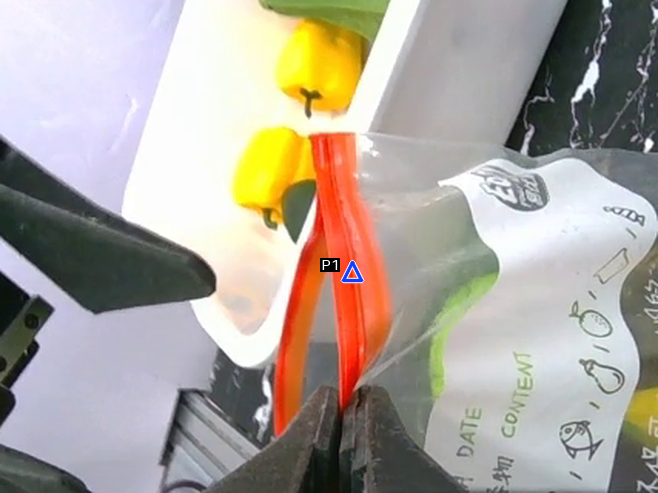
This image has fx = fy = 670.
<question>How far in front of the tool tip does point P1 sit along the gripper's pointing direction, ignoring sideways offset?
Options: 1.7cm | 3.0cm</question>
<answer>1.7cm</answer>
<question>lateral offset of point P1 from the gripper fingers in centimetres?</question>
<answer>0.2cm to the right</answer>
